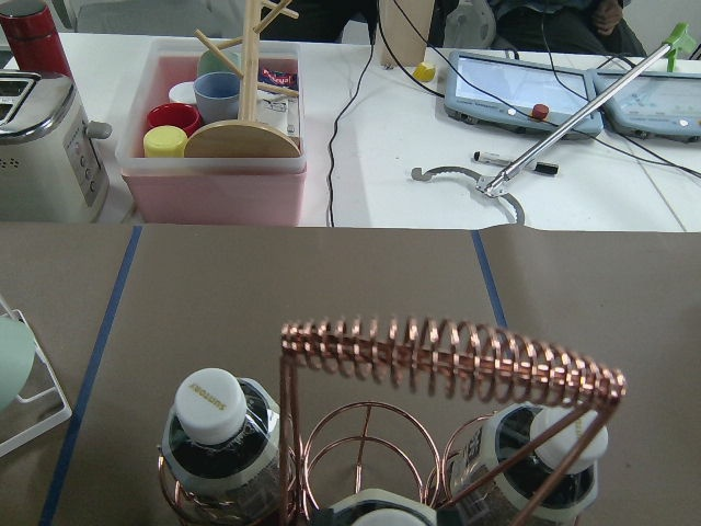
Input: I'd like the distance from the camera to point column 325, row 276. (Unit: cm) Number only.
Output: 56.0
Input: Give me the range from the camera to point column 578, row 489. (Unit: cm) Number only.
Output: 24.9
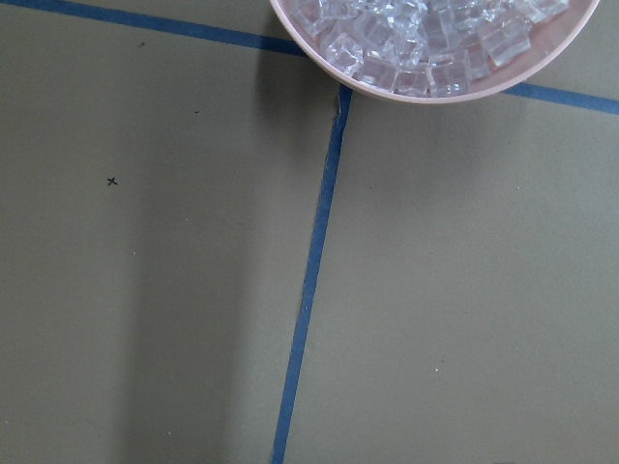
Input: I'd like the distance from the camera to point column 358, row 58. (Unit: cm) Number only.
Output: 28.4
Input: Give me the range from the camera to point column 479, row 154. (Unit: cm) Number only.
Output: 34.7
